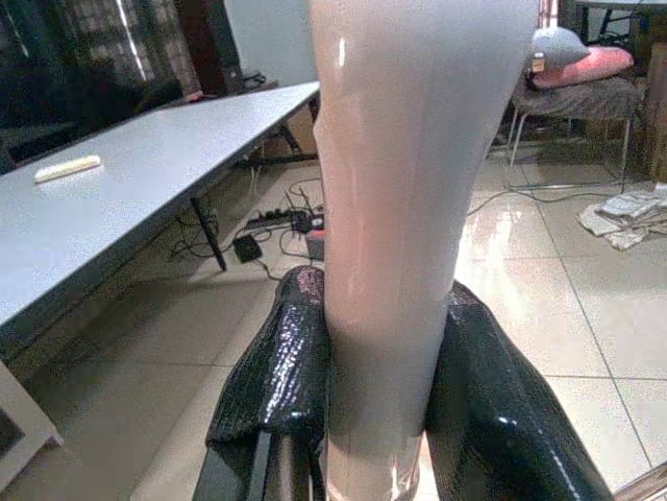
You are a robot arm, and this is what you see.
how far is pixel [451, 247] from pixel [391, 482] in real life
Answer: About 5.8 centimetres.
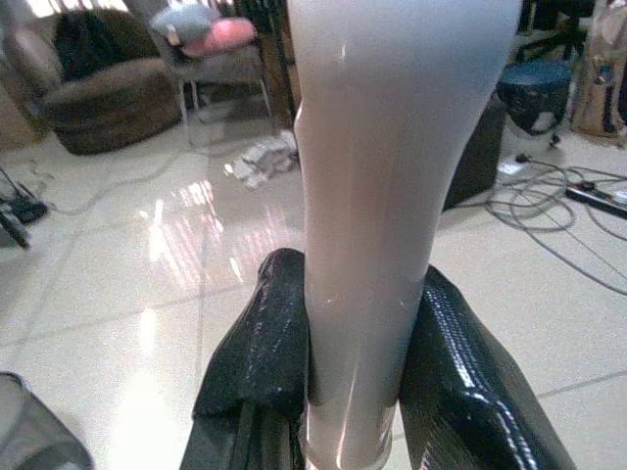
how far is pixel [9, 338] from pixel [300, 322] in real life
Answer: About 138.2 centimetres.
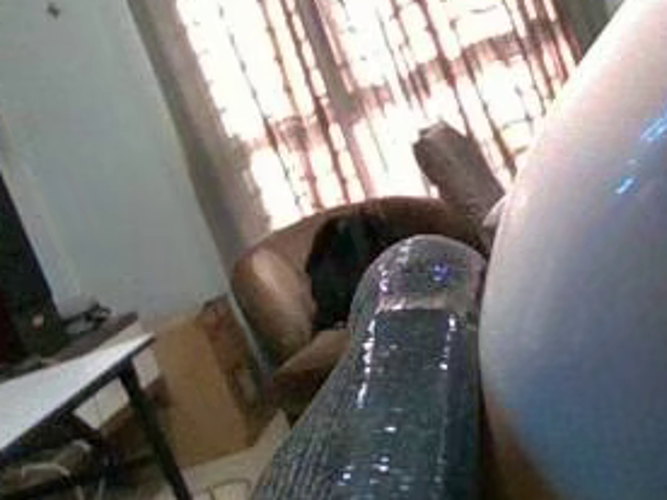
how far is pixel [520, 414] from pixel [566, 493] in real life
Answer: About 0.6 centimetres.
